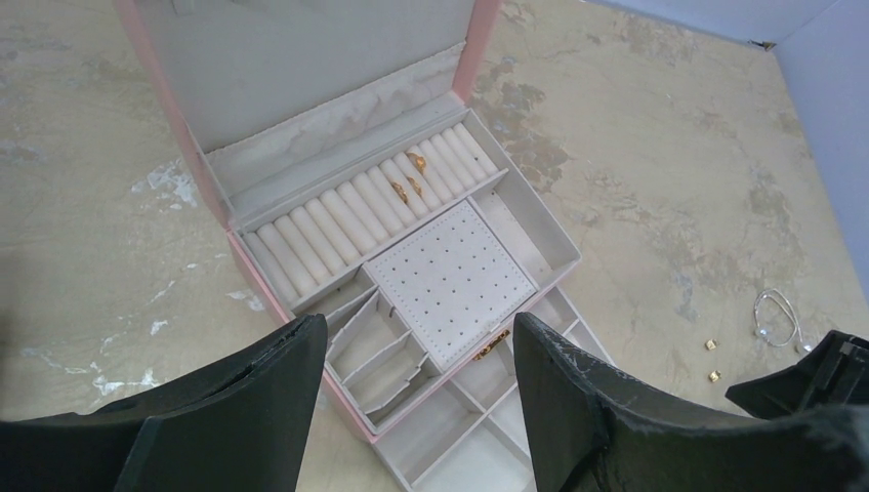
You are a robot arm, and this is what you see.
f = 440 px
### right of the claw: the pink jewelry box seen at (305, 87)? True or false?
False.

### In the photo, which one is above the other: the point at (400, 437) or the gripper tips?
The gripper tips.

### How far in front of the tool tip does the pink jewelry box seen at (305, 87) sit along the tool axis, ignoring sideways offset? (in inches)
~6.8 in.

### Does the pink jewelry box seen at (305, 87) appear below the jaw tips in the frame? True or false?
False.

